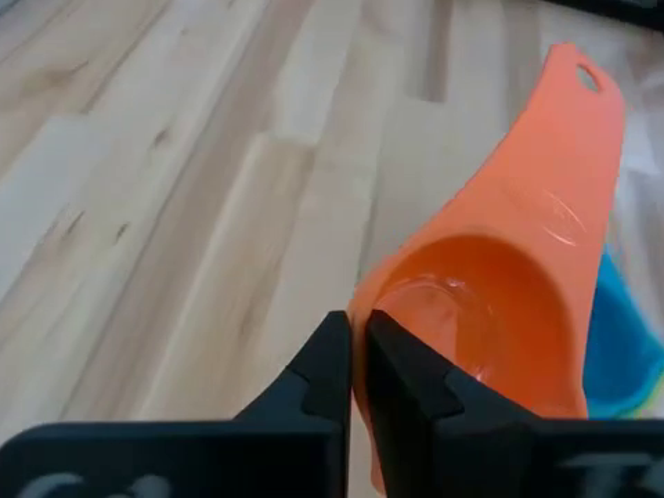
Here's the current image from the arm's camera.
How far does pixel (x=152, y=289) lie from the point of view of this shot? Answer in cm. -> approximately 23.6 centimeters
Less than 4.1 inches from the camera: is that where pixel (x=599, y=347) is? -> nope
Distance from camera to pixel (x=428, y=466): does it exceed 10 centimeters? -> nope
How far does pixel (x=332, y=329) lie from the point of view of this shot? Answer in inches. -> approximately 3.6 inches
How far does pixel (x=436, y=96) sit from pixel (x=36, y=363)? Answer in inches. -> approximately 13.0 inches
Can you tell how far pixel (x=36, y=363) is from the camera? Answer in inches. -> approximately 8.1 inches
